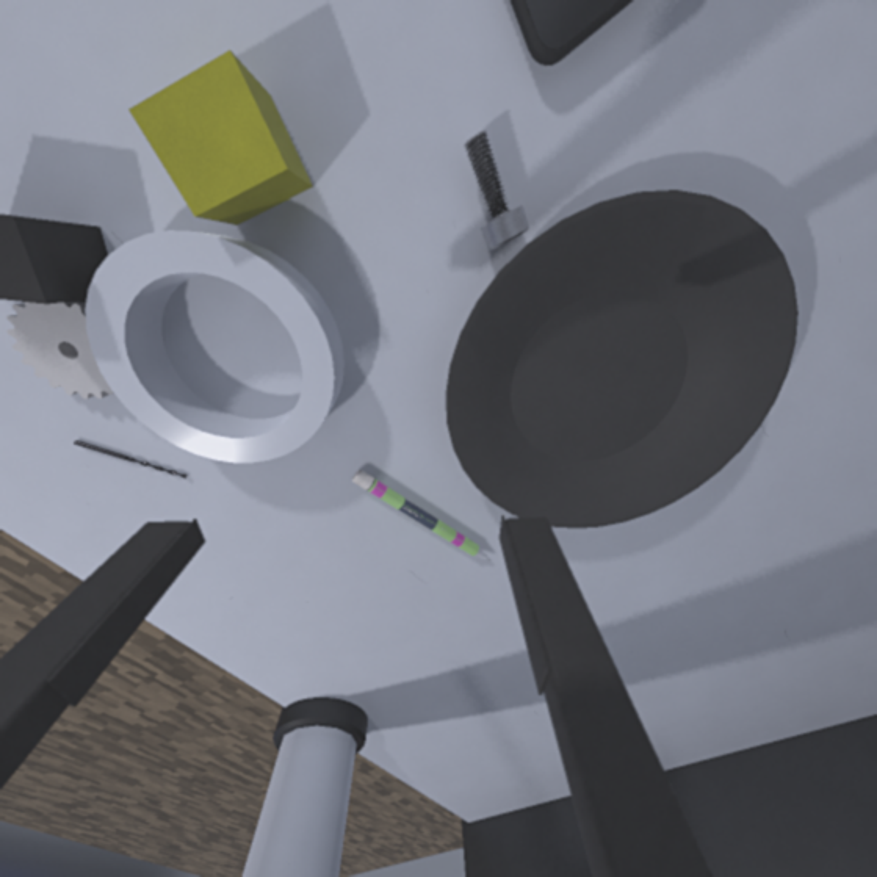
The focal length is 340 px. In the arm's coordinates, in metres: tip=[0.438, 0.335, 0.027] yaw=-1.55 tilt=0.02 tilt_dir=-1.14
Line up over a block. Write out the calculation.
Block: pixel (223, 141)
Where the gripper would land: (386, 400)
Offset right in the image ≈ -0.045 m
Offset up in the image ≈ 0.105 m
Image right, in the arm's axes = (cos(yaw), sin(yaw)) = (cos(-1.55), sin(-1.55)) = (0.021, -1.000)
Image up, in the arm's axes = (-sin(yaw), cos(yaw)) = (1.000, 0.021)
Move = offset right × image right + offset up × image up = -0.045 × (0.021, -1.000) + 0.105 × (1.000, 0.021) = (0.104, 0.047) m
Goal = tip + move = (0.438, 0.335) + (0.104, 0.047) = (0.542, 0.382) m
Length of the move = √(0.104² + 0.047²) = 0.114 m
Lined up before moving (within 0.02 m)? 0.114 ≥ 0.02, so no
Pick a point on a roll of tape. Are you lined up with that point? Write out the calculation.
Roll of tape: pixel (146, 362)
Where the gripper would land: (386, 400)
Offset right in the image ≈ -0.110 m
Offset up in the image ≈ 0.026 m
Image right, in the arm's axes = (cos(yaw), sin(yaw)) = (cos(-1.55), sin(-1.55)) = (0.021, -1.000)
Image up, in the arm's axes = (-sin(yaw), cos(yaw)) = (1.000, 0.021)
Move = offset right × image right + offset up × image up = -0.110 × (0.021, -1.000) + 0.026 × (1.000, 0.021) = (0.024, 0.111) m
Goal = tip + move = (0.438, 0.335) + (0.024, 0.111) = (0.462, 0.446) m
Length of the move = √(0.024² + 0.111²) = 0.114 m
Lined up (within 0.02 m)? 0.114 ≥ 0.02, so no
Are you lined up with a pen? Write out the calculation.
Pen: pixel (417, 514)
Where the gripper would land: (386, 400)
Offset right in the image ≈ 0.016 m
Offset up in the image ≈ -0.075 m
Image right, in the arm's axes = (cos(yaw), sin(yaw)) = (cos(-1.55), sin(-1.55)) = (0.021, -1.000)
Image up, in the arm's axes = (-sin(yaw), cos(yaw)) = (1.000, 0.021)
Move = offset right × image right + offset up × image up = 0.016 × (0.021, -1.000) + (-0.075) × (1.000, 0.021) = (-0.075, -0.018) m
Goal = tip + move = (0.438, 0.335) + (-0.075, -0.018) = (0.363, 0.317) m
Length of the move = √((-0.075)² + (-0.018)²) = 0.077 m
Lined up (within 0.02 m)? 0.077 ≥ 0.02, so no
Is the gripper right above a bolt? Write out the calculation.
Bolt: pixel (489, 180)
Where the gripper would land: (386, 400)
Offset right in the image ≈ 0.049 m
Offset up in the image ≈ 0.100 m
Image right, in the arm's axes = (cos(yaw), sin(yaw)) = (cos(-1.55), sin(-1.55)) = (0.021, -1.000)
Image up, in the arm's axes = (-sin(yaw), cos(yaw)) = (1.000, 0.021)
Move = offset right × image right + offset up × image up = 0.049 × (0.021, -1.000) + 0.100 × (1.000, 0.021) = (0.101, -0.047) m
Goal = tip + move = (0.438, 0.335) + (0.101, -0.047) = (0.539, 0.288) m
Length of the move = √(0.101² + (-0.047)²) = 0.111 m
Lined up (within 0.02 m)? 0.111 ≥ 0.02, so no
